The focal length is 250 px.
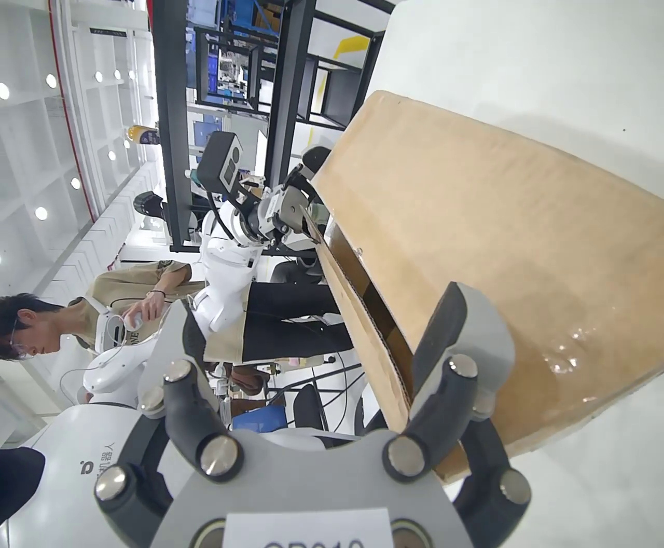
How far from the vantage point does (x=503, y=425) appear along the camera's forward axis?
0.297ft

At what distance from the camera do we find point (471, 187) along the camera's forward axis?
0.14 meters

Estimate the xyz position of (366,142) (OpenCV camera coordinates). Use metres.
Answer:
(0.042, -0.129, 0.250)

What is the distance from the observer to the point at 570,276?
97 millimetres

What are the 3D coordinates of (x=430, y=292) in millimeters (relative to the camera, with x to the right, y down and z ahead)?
(58, 12, 138)

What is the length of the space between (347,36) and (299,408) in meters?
2.39

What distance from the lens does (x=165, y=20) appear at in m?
0.55

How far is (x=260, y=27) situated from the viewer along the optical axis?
258.7 centimetres

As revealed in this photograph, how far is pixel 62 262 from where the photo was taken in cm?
386.7

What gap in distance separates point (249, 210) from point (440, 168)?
0.943ft

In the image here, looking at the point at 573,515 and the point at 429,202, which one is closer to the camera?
the point at 429,202

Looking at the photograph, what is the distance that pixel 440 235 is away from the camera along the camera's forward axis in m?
0.14

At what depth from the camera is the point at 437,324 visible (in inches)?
3.61

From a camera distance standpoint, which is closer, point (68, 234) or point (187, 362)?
point (187, 362)

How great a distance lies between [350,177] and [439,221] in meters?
0.13

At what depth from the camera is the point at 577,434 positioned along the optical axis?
21.8 centimetres

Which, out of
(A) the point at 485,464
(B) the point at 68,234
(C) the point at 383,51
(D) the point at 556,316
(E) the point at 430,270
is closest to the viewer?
(A) the point at 485,464

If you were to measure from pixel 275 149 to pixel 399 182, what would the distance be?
859mm

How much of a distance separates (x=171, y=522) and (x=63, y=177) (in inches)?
240.06

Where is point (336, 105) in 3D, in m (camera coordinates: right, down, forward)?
(0.079, -1.066, 1.580)

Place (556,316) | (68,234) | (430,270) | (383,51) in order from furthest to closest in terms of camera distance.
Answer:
(68,234), (383,51), (430,270), (556,316)

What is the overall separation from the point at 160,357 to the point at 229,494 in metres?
0.05

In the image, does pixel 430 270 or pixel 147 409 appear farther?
pixel 430 270
